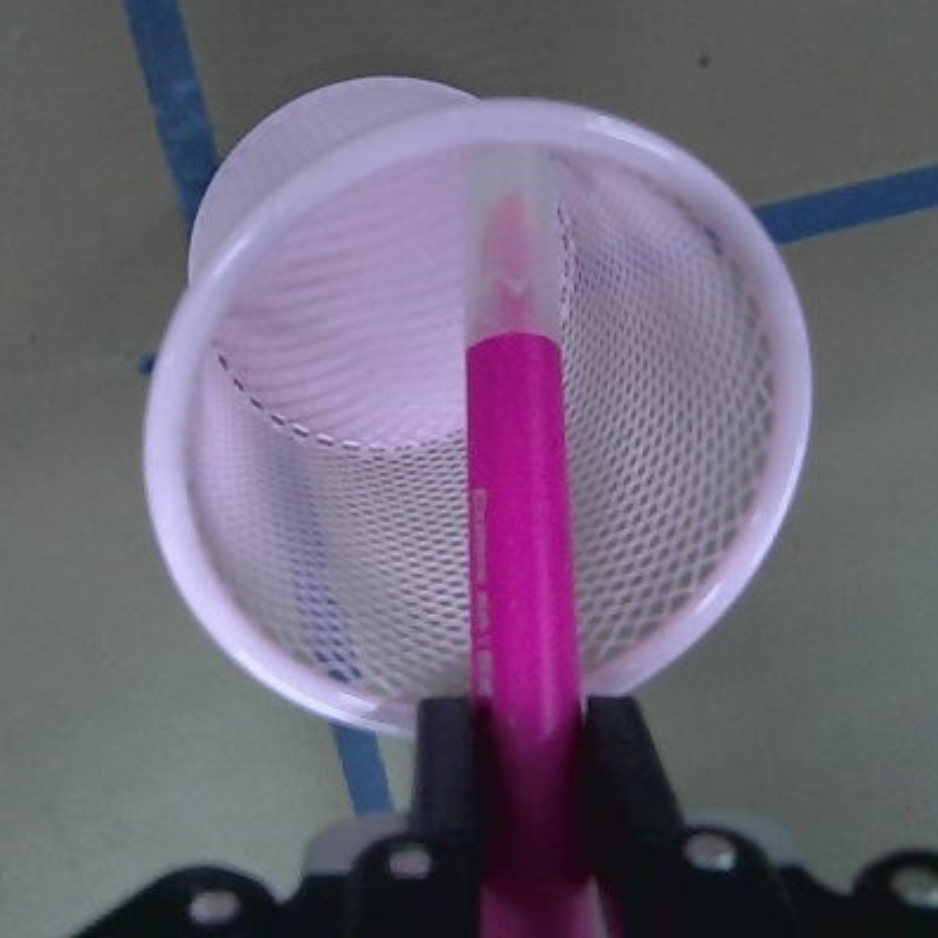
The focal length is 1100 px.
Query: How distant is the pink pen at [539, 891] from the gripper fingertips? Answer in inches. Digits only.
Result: 1.1
